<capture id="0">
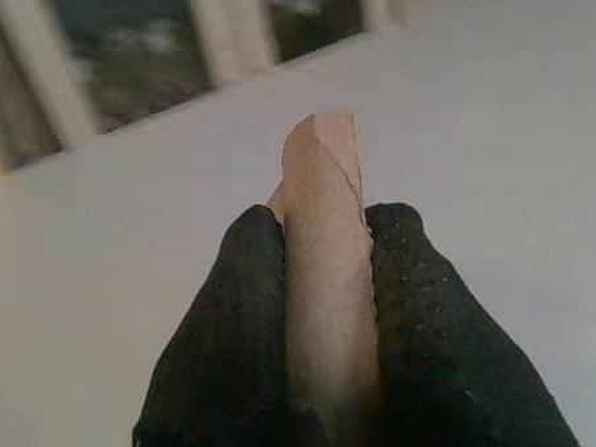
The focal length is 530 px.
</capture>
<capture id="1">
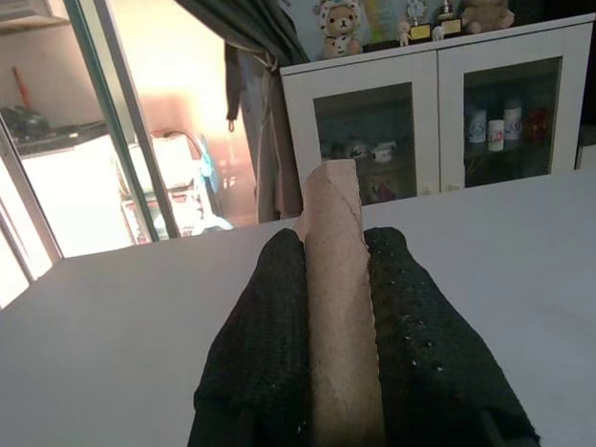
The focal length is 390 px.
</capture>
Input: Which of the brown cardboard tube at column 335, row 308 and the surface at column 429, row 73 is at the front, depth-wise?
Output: Pretty sure it's the brown cardboard tube at column 335, row 308.
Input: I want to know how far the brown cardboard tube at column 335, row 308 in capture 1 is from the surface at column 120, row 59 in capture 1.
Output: roughly 119 centimetres
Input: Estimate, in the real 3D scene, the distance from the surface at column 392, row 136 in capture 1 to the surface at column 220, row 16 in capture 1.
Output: ~53 centimetres
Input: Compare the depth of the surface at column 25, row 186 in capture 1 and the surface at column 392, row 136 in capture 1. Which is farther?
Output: the surface at column 25, row 186 in capture 1
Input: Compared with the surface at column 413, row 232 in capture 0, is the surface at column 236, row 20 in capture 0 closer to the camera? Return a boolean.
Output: false
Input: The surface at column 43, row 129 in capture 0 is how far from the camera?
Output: Around 96 centimetres.
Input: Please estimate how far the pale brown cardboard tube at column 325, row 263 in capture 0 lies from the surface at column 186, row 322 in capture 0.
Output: Best guess: 2 centimetres.
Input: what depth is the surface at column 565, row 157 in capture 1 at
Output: Maybe 92 centimetres.
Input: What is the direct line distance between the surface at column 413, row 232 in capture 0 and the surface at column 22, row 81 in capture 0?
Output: 97 centimetres
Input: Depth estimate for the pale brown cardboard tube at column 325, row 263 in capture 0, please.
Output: Maybe 8 centimetres.
